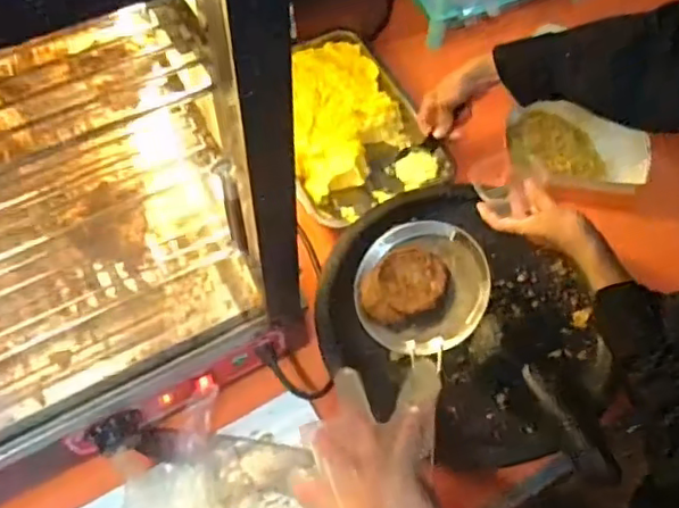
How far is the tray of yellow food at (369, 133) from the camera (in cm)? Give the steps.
Edges: (347, 33), (347, 227)
True size ≈ 26.7 cm
Apparent size = 227 − 33 = 194 px
Focal length ≈ 680 px
Distance = focal length × true size ÷ apparent size = 680 × 26.7 ÷ 194 = 93.6 cm
